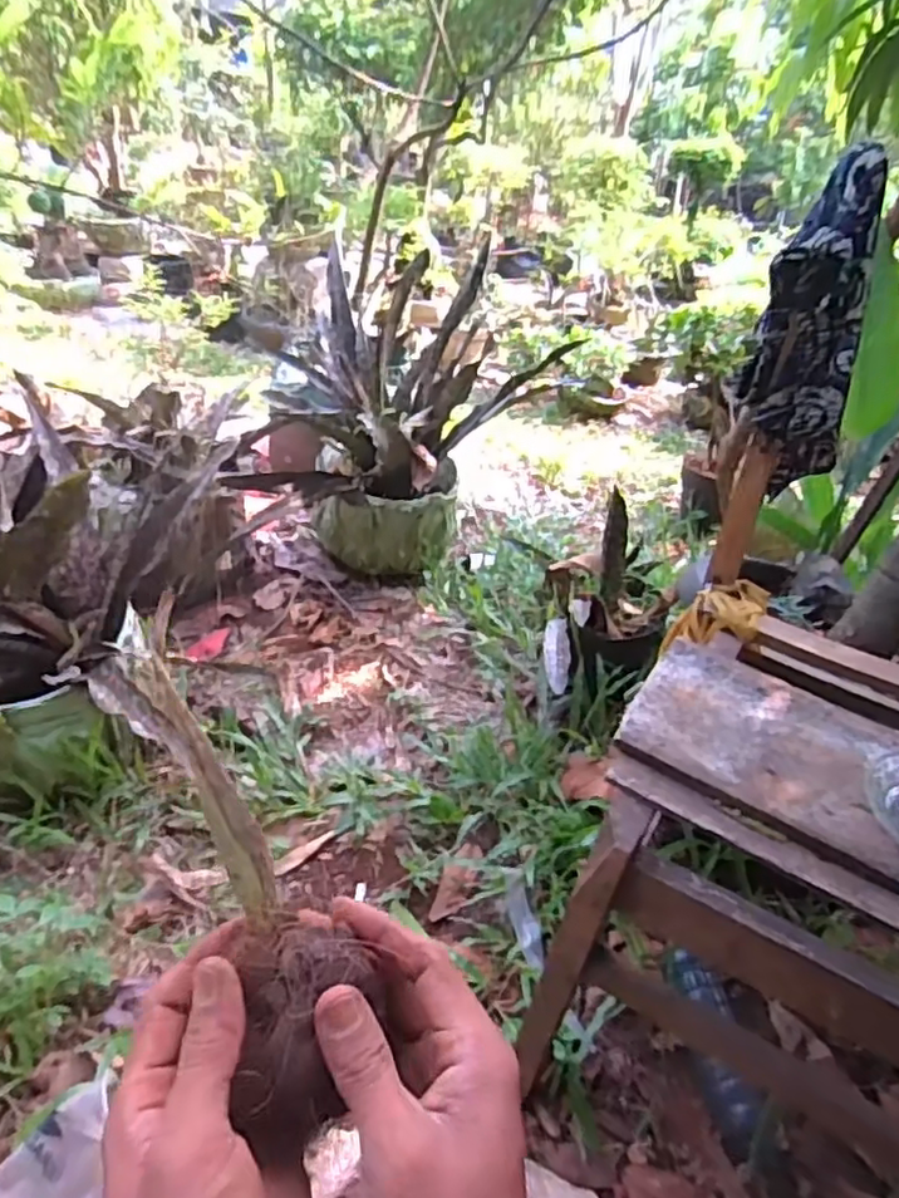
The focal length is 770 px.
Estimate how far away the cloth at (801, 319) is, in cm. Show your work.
Opposite edges: (850, 148), (778, 496)
True span ≈ 31.4 cm
Span in the image = √((850 - 778)² + (496 - 148)²) = 355 px
Distance from the camera = focal length · true span / span in the image = 770 · 31.4 / 355 = 68.1 cm
